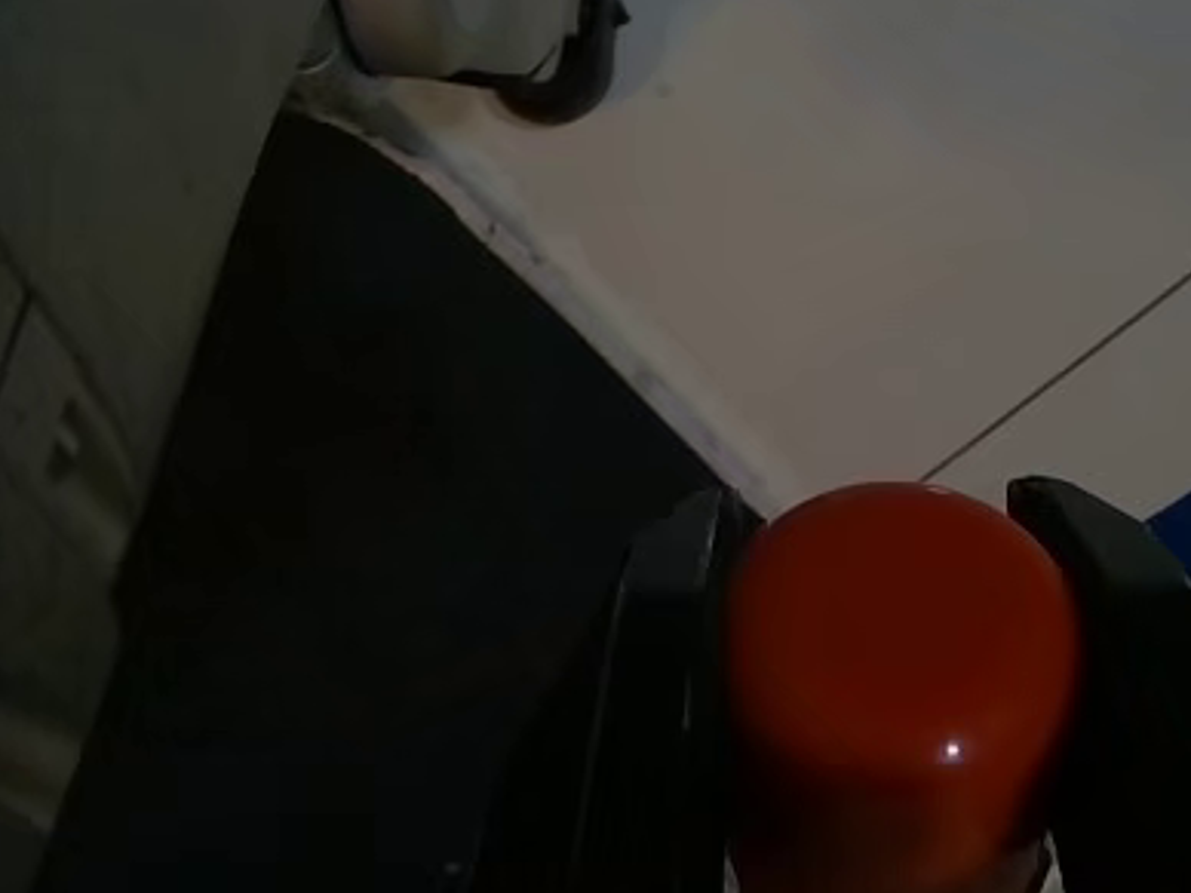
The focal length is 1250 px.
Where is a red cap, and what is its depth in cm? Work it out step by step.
Pixel: (900, 621)
Endpoints: (738, 725), (1063, 725)
Size in pixels = 1063 − 738 = 325 px
True size ≈ 2.1 cm
Depth = focal length × true size / size in pixels = 1250 × 2.1 / 325 = 8.1 cm
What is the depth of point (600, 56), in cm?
58.8
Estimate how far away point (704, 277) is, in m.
0.65
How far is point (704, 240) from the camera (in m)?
0.65
